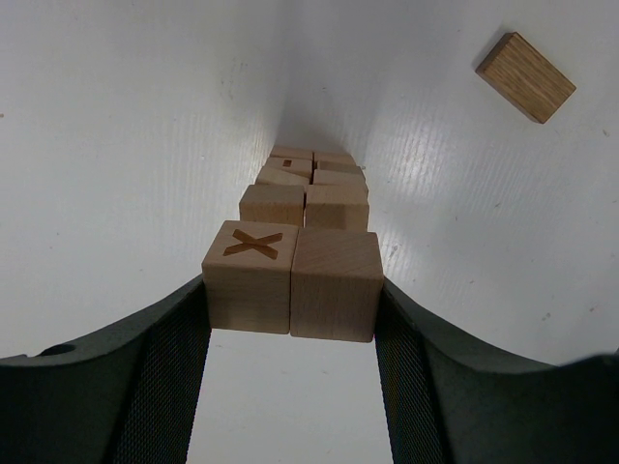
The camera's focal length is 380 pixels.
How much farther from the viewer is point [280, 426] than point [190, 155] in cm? 12.1
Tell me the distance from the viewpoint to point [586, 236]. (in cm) 31.0
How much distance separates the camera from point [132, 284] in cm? 33.5
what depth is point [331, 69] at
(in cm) 26.0
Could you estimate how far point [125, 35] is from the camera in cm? 25.3
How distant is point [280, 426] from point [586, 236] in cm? 34.6
